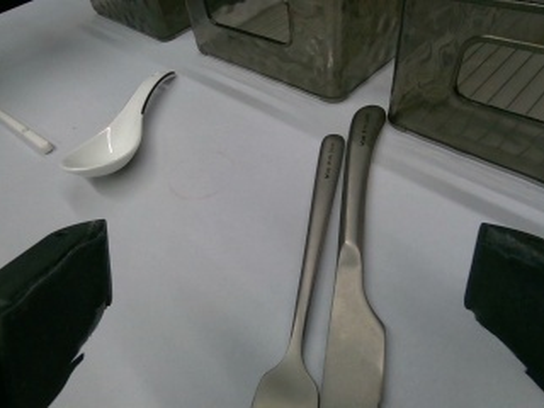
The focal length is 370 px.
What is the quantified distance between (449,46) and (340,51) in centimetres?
6.4

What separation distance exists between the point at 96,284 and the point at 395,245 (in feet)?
0.43

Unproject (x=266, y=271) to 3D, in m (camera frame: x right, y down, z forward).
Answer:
(-0.003, 0.031, 0.168)

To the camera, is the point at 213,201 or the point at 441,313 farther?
the point at 213,201

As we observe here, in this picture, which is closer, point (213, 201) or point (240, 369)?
point (240, 369)

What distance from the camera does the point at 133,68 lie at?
0.31m

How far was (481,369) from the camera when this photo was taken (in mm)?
132

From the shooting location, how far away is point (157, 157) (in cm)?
23.1

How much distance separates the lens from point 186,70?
298mm

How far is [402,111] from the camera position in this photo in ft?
0.69

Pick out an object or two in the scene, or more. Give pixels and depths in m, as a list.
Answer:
- metal fork [311,247]: 0.171 m
- metal knife [354,306]: 0.152 m

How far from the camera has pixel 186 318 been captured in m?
0.16

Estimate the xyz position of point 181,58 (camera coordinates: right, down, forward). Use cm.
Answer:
(-7.8, -12.5, 31.2)

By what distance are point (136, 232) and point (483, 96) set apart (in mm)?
215

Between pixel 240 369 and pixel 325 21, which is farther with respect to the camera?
pixel 325 21

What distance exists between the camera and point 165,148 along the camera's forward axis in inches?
9.26

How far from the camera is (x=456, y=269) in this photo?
0.16 meters

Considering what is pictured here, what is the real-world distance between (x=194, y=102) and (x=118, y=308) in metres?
0.16
